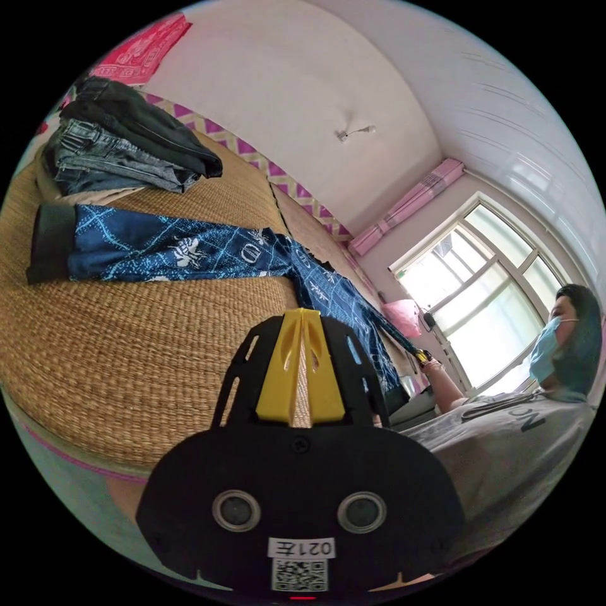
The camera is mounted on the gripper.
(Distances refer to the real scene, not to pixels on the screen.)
Query: Report the point-to-point distance between pixel (156, 315) and pixel (245, 412).
Result: 19.3 cm.
Query: What's the camera's distance to pixel (156, 315)?
Result: 16.8 cm.
Query: If I'm looking through this camera, how far away is pixel (245, 412)?
Result: 6.0 cm.
Query: What's the distance from my viewpoint to pixel (387, 218)?
Result: 208.0 cm.
Query: Which one's nearer, pixel (287, 380) or pixel (210, 228)?
Result: Pixel (287, 380).
Query: How much distance separates the camera from pixel (462, 337)?
Result: 146.2 cm.
Query: Pixel (210, 228) from pixel (287, 380), distance?
Result: 39.3 cm.
